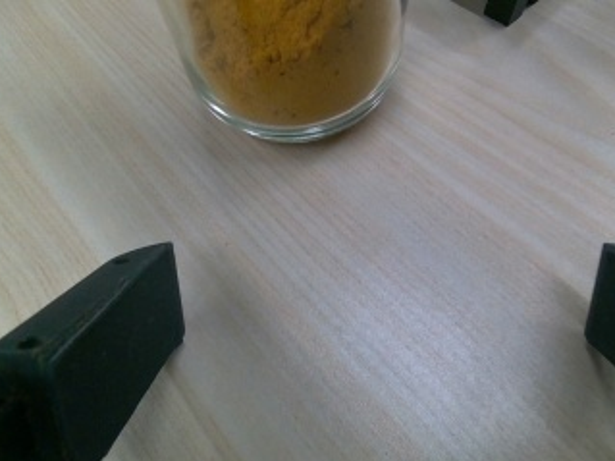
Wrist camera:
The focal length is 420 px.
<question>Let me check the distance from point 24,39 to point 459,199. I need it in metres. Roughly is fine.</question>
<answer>approximately 0.21 m</answer>
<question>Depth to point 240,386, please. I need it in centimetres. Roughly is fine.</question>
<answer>approximately 13 cm</answer>
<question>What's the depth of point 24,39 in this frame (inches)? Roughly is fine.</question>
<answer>approximately 8 in</answer>
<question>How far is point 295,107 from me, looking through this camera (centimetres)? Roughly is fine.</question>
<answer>approximately 14 cm</answer>
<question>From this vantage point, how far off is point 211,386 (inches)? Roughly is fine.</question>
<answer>approximately 5 in</answer>
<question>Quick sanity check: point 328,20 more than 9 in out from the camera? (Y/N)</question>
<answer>N</answer>
